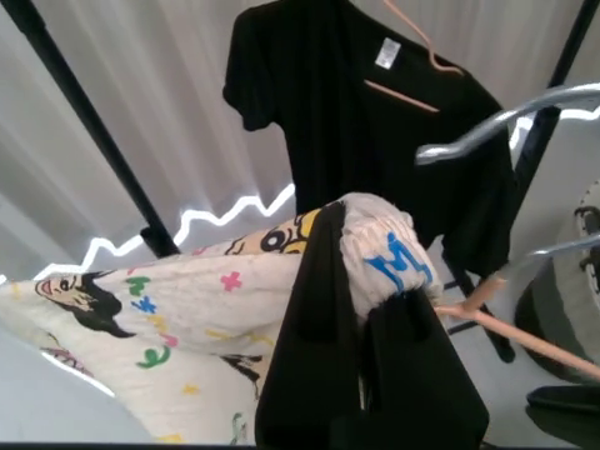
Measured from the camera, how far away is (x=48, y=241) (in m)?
1.443

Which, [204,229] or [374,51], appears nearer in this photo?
[374,51]

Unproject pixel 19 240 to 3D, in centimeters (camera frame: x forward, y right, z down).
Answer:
(139.6, -95.2, 5.4)

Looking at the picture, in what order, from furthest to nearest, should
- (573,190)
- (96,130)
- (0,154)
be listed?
(573,190) → (0,154) → (96,130)

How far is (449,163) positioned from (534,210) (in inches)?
45.95

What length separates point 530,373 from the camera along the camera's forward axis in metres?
1.164

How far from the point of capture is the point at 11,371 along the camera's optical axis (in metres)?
1.318

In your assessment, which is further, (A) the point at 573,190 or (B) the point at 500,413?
(A) the point at 573,190

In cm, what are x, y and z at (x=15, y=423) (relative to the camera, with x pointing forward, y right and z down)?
(122.8, -85.3, 59.6)

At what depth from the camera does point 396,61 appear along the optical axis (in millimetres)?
510

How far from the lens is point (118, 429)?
1.201 m

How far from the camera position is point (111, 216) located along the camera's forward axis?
1.482 m

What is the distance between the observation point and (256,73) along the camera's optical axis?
2.118ft

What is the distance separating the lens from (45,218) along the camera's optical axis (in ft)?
4.483

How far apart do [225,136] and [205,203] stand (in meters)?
0.338

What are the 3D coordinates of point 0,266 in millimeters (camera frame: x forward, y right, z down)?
(1463, -1065, 150)

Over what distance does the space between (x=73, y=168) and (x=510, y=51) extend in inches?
54.46

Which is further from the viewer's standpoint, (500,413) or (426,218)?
(500,413)

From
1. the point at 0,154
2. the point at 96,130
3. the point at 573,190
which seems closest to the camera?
the point at 96,130

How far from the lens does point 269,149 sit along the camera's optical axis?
4.463 ft

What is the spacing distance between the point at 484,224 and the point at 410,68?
0.254 m

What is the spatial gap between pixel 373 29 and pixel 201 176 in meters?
1.034

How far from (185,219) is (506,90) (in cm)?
125.5
